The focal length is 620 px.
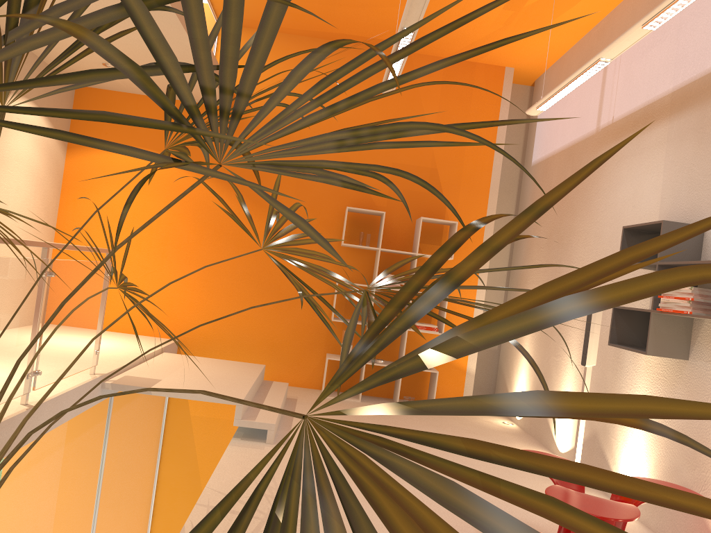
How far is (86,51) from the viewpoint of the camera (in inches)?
47.4

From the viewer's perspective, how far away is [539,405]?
0.64 metres

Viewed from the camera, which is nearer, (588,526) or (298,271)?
(588,526)

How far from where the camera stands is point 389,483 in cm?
65

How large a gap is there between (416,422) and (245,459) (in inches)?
85.9

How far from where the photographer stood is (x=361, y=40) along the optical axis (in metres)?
6.72

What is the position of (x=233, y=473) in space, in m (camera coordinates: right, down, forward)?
(-0.74, 1.26, 3.74)

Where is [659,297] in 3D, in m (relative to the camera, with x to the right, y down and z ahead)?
(1.71, 0.17, 3.46)

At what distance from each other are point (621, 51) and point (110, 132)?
5.22 m

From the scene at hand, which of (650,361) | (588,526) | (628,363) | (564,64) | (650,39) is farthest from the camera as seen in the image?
(564,64)

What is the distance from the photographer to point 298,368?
22.2 feet

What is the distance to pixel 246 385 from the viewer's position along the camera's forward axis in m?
4.97

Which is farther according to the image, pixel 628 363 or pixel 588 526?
pixel 628 363

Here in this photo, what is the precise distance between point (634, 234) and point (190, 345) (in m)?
4.63

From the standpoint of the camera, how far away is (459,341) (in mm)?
697

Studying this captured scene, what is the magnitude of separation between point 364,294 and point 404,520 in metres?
1.15

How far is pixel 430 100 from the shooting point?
22.6 ft

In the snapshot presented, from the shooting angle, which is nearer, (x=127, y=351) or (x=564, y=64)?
(x=127, y=351)

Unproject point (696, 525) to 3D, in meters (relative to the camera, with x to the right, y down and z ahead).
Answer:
(1.83, 1.39, 3.31)

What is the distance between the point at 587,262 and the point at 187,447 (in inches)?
179

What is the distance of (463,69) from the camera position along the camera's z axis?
6.90 m

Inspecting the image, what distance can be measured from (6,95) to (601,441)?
4.47 metres

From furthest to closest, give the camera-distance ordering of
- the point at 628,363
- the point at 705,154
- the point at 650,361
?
the point at 628,363 > the point at 650,361 > the point at 705,154
